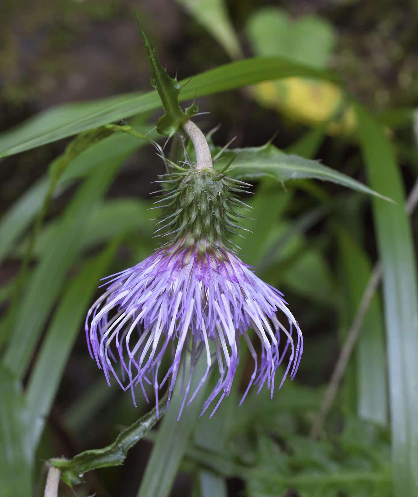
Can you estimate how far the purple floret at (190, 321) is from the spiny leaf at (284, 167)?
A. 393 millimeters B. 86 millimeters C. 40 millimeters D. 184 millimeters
C
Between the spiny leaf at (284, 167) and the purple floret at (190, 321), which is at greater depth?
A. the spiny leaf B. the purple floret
A
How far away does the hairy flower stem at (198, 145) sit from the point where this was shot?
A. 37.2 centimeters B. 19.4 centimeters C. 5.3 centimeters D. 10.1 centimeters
D
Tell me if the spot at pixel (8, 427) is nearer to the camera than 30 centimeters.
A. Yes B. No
A
